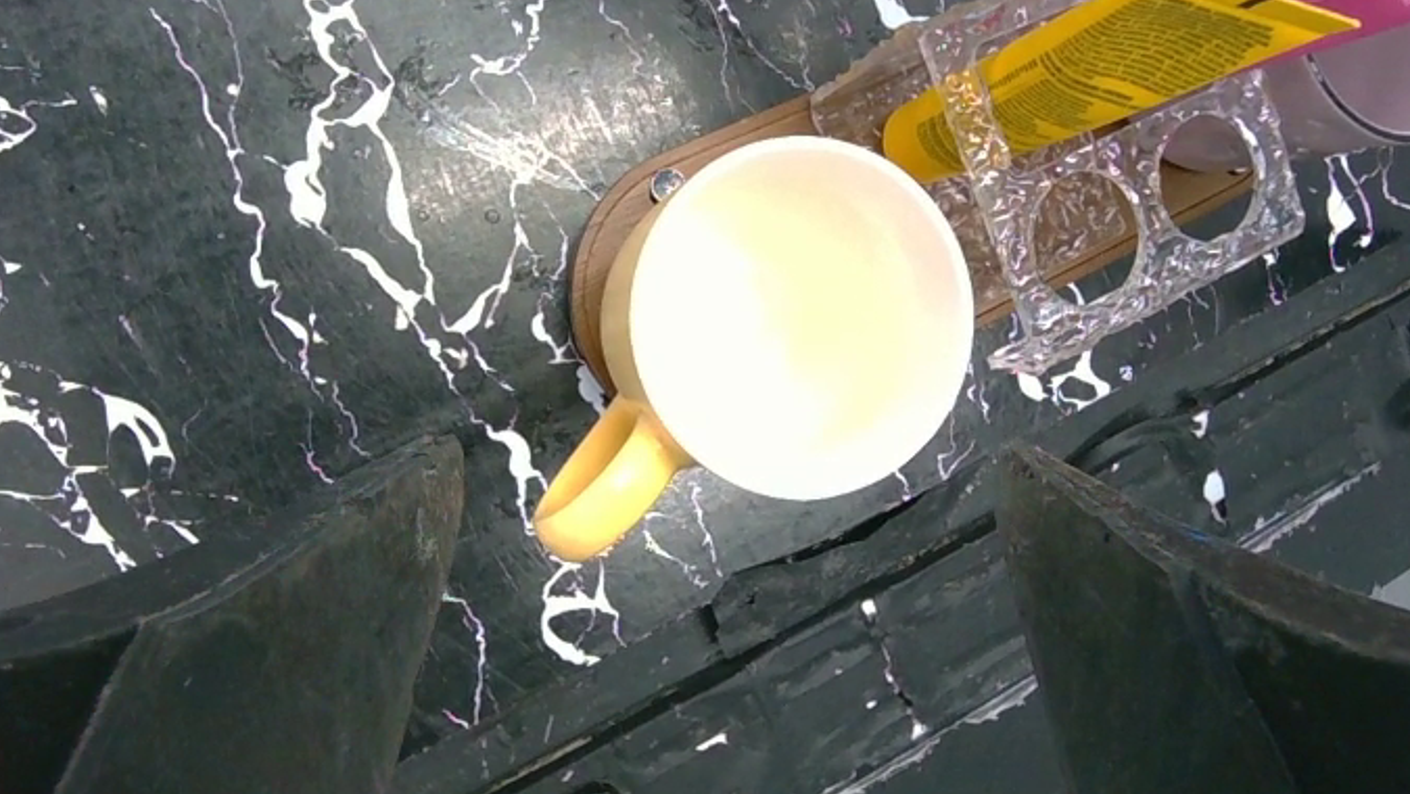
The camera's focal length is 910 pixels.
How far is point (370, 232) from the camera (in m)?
0.29
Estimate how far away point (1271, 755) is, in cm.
7.4
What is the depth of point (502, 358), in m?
0.31
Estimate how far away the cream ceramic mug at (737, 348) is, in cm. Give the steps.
Actual size ≈ 7.2 cm
Opposite edges: (693, 173), (775, 495)
Size in the image = √((775 − 693)² + (495 − 173)²) = 332 px
Distance = focal length × actual size / size in the image = 910 × 7.2 / 332 = 19.7 cm
